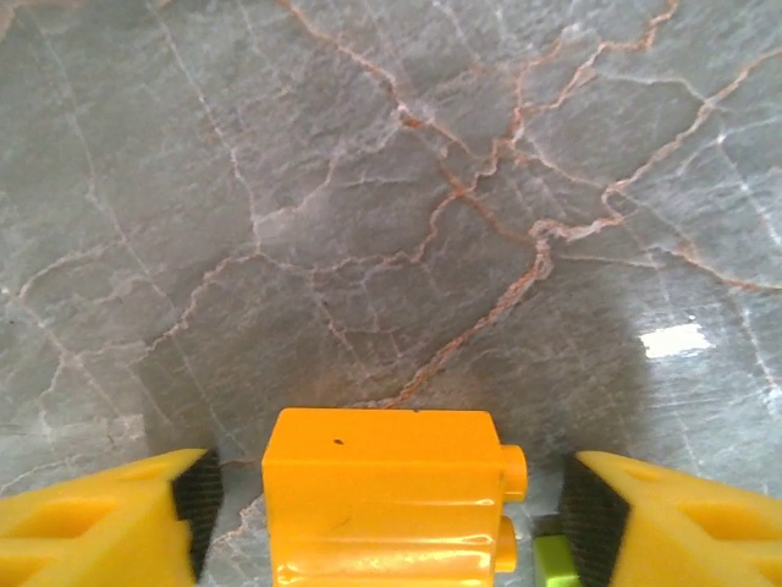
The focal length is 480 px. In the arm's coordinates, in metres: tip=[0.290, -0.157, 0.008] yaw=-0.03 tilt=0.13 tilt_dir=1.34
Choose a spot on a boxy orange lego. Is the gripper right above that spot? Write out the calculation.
Boxy orange lego: at (391, 502)
Spot straight below the gripper: (391, 472)
Gap right in the image ≈ 0.000 m
Gap up in the image ≈ 0.009 m (measured in the arm's xy plane; from this camera angle, the point appears below the landing spot)
Image right, in the arm's axes = (cos(yaw), sin(yaw)) = (cos(-0.03), sin(-0.03)) = (1.000, -0.030)
Image up, in the arm's axes = (-sin(yaw), cos(yaw)) = (0.030, 1.000)
Move = gap right * image right + gap up * image up = 0.000 * (1.000, -0.030) + 0.009 * (0.030, 1.000) = (0.000, 0.009) m
Target = tip + move = (0.290, -0.157) + (0.000, 0.009) = (0.290, -0.148) m
Length of the move = sqrt(0.000^2 + 0.009^2) = 0.009 m
Lined up (within 0.02 m)? 0.009 < 0.02, so yes
